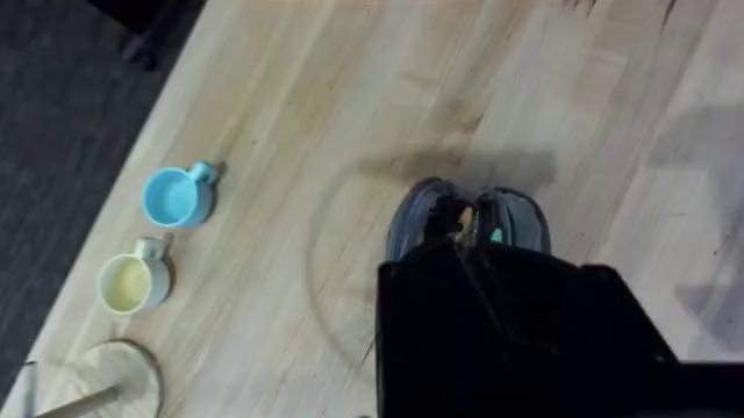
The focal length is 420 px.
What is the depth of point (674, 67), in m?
0.36
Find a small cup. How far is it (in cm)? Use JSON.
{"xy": [177, 195], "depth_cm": 41.8}
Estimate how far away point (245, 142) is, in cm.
42.6
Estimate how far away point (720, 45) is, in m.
0.36
